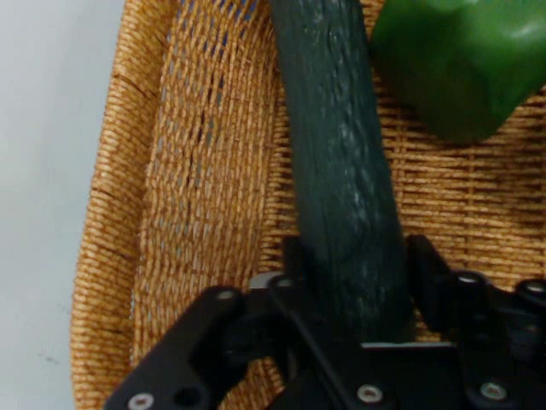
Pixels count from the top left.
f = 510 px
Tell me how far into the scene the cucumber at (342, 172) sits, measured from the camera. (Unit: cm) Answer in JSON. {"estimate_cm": 17.1}
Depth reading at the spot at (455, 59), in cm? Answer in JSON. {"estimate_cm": 16.4}
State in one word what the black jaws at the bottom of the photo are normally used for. Gripping
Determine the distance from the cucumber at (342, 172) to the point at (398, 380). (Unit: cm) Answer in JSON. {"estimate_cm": 7.9}
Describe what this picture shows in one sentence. A cucumber and a glossy green vegetable that looks like a pepper lie in a tan woven basket on a pale surface.
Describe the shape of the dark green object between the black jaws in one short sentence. It is long and roughly cylindrical.
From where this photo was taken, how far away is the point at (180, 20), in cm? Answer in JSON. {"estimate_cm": 22.9}
